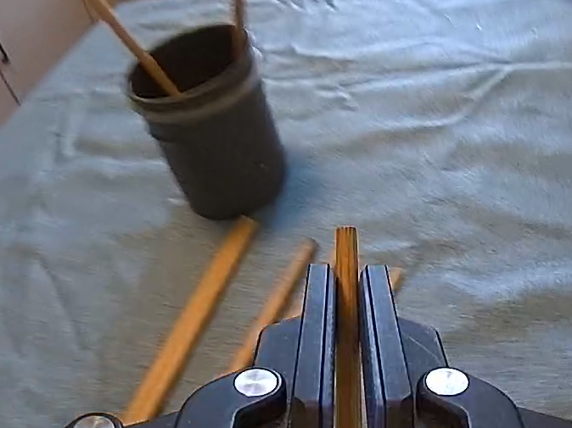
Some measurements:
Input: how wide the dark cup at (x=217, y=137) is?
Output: 0.070 metres
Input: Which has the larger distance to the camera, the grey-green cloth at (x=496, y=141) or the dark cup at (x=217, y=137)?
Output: the grey-green cloth
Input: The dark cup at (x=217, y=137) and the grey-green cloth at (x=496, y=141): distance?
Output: 0.180 metres
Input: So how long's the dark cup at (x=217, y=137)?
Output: 0.122 metres
